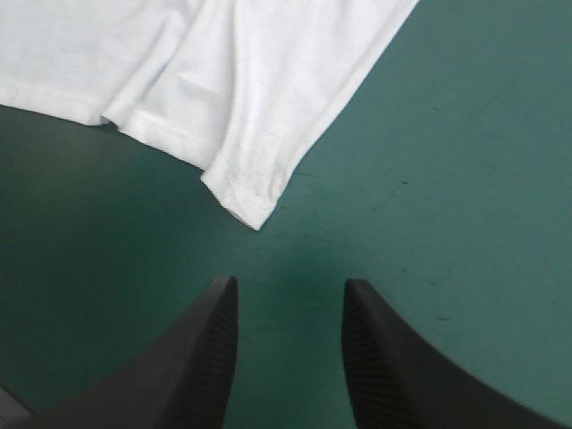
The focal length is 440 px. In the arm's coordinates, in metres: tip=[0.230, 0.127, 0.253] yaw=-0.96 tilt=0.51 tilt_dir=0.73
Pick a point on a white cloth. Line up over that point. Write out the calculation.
White cloth: at (231, 85)
Going straight down, the gripper lands at: (303, 280)
Gap right in the image ≈ -0.053 m
Gap up in the image ≈ 0.136 m
Image right, in the arm's axes = (cos(yaw), sin(yaw)) = (cos(-0.96), sin(-0.96)) = (0.574, -0.819)
Image up, in the arm's axes = (-sin(yaw), cos(yaw)) = (0.819, 0.574)
Move = gap right × image right + gap up × image up = -0.053 × (0.574, -0.819) + 0.136 × (0.819, 0.574) = (0.081, 0.121) m
Goal = tip + move = (0.230, 0.127) + (0.081, 0.121) = (0.311, 0.248) m
Length of the move = √(0.081² + 0.121²) = 0.146 m
Lined up already (within 0.02 m)? 0.146 ≥ 0.02, so no
